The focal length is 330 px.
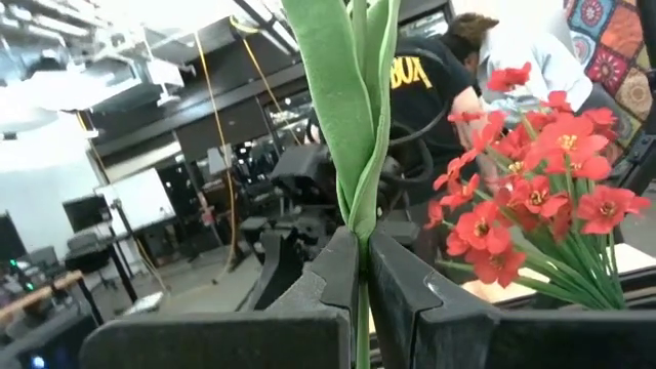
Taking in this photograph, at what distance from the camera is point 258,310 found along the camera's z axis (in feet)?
0.778

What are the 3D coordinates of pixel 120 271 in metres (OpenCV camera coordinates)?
(-2.398, 0.947, 3.737)

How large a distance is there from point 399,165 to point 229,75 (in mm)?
4901

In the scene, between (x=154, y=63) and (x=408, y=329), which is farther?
(x=154, y=63)

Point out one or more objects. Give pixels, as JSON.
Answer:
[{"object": "stem", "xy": [362, 249]}]

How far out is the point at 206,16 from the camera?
12.723 feet

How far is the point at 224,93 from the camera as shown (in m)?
4.737

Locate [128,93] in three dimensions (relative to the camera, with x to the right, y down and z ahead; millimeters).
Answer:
(-2646, -1227, 4292)

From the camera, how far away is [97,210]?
11.299ft

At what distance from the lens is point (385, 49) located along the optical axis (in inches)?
4.15

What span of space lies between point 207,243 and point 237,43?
292.2 cm

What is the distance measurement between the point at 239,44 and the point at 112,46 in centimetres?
163.6

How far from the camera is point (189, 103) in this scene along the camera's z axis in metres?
4.762

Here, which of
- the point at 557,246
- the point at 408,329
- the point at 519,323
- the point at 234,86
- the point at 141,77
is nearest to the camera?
the point at 519,323

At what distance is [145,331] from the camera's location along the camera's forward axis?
3.5 centimetres

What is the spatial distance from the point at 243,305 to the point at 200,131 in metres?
2.767

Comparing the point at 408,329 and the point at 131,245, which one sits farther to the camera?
the point at 131,245

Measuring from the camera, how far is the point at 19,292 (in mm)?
2795
